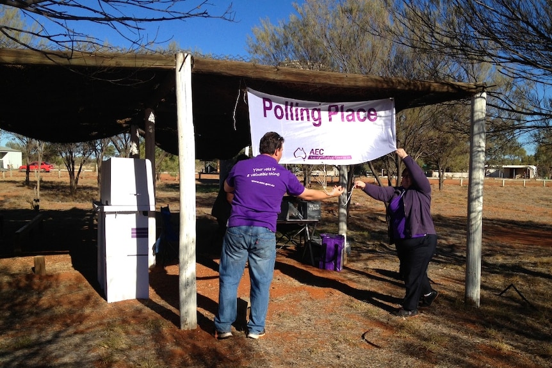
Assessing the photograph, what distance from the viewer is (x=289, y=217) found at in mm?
7902

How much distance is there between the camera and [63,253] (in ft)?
27.5

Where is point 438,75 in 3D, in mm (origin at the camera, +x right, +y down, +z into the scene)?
(2747, -1824, 7480)

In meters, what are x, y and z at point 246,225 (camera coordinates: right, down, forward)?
(-0.27, 0.37, 3.95)

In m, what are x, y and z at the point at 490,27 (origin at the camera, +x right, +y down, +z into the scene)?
(2.83, -2.06, 5.84)

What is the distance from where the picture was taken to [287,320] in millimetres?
4852

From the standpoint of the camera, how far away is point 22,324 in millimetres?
4570

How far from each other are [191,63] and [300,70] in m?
1.28

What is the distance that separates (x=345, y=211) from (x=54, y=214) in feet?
38.1

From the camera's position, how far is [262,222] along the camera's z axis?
398cm

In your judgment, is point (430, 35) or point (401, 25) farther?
point (401, 25)

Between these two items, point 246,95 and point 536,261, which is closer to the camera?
point 246,95

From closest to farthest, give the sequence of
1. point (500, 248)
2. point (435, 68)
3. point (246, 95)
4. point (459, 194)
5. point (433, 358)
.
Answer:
point (433, 358), point (246, 95), point (435, 68), point (500, 248), point (459, 194)

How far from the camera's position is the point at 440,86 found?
566 cm

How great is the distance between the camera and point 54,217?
47.5 feet

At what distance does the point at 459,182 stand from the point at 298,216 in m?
43.8

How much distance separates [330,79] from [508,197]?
2807cm

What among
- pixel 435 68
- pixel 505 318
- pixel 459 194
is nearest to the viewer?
pixel 505 318

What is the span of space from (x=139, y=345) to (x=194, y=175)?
1.68 metres

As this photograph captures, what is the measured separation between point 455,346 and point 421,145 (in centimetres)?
1031

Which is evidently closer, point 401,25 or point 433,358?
point 433,358

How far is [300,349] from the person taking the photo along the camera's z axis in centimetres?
407

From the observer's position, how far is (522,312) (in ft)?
17.3
